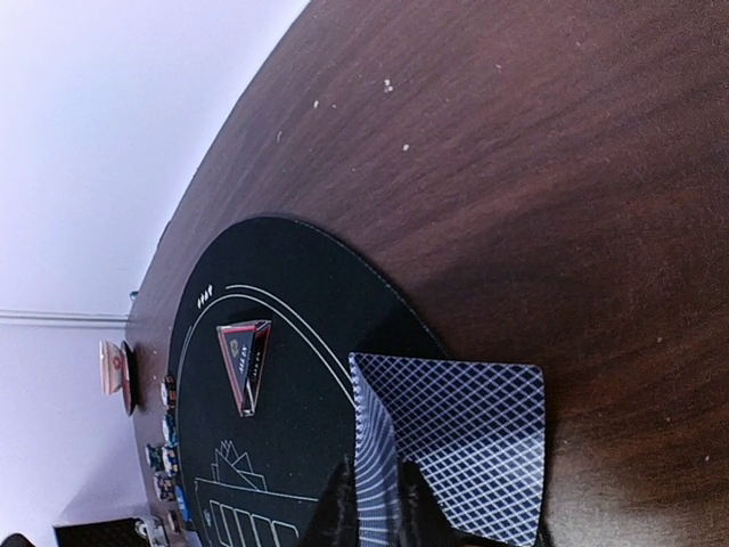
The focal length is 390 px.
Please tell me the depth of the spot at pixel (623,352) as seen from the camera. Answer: 8.6 centimetres
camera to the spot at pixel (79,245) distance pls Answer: 49.0 centimetres
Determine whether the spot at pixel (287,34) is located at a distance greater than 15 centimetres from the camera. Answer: yes
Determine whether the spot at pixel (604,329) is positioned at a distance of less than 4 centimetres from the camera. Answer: no
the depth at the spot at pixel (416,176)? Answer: 14.5 centimetres
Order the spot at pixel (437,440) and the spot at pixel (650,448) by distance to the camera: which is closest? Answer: the spot at pixel (650,448)
